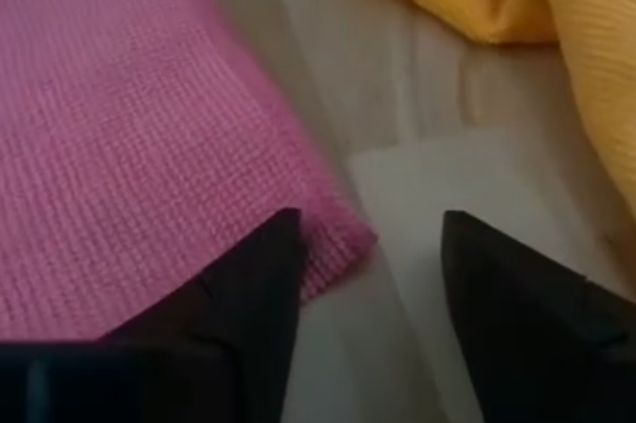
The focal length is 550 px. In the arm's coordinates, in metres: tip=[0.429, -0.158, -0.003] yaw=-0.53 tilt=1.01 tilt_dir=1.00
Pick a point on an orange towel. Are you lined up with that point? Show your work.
Orange towel: at (633, 58)
Spot straight below the gripper: (381, 243)
Gap right in the picture ~ 0.044 m
Gap up in the picture ~ 0.024 m
Picture right, in the arm's axes = (cos(yaw), sin(yaw)) = (cos(-0.53), sin(-0.53)) = (0.863, -0.506)
Picture up, in the arm's axes = (-sin(yaw), cos(yaw)) = (0.506, 0.863)
Move = gap right * picture right + gap up * picture up = 0.044 * (0.863, -0.506) + 0.024 * (0.506, 0.863) = (0.050, -0.002) m
Goal = tip + move = (0.429, -0.158) + (0.050, -0.002) = (0.479, -0.160) m
Distance to move = sqrt(0.050**2 + (-0.002)**2) = 0.050 m
Lined up (within 0.02 m)? 0.050 >= 0.02, so no
